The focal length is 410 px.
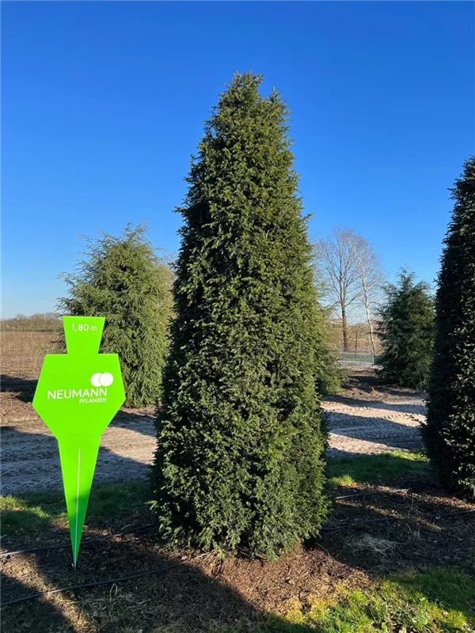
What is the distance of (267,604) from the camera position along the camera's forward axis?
9.21 feet

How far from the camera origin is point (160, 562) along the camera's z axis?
329 centimetres

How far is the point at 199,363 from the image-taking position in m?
3.25

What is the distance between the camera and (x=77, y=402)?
3.30 m

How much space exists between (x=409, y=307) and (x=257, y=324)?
14957 mm

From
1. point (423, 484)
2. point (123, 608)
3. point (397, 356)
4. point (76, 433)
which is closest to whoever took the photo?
point (123, 608)

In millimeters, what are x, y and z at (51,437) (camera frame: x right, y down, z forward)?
(-3740, 2422, 8297)

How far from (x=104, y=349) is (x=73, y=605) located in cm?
826

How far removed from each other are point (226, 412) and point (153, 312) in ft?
28.0

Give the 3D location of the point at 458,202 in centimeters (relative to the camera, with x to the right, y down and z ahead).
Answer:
(271, -140, 506)

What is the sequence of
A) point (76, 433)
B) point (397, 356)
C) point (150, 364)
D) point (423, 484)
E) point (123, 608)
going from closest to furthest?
point (123, 608), point (76, 433), point (423, 484), point (150, 364), point (397, 356)

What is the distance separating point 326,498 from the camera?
3.56 m

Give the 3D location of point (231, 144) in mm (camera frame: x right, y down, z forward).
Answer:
(-49, -1432, 3439)

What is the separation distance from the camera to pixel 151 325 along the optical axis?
1120 centimetres

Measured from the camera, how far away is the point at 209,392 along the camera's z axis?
10.4 feet

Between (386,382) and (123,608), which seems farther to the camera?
(386,382)

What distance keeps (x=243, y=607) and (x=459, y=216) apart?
4656 mm

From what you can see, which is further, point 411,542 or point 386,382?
point 386,382

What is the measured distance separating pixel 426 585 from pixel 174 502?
197 cm

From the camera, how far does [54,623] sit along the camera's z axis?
265 cm

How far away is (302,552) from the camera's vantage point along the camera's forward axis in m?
3.51

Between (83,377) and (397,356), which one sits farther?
(397,356)

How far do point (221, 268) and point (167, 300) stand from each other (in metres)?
8.58
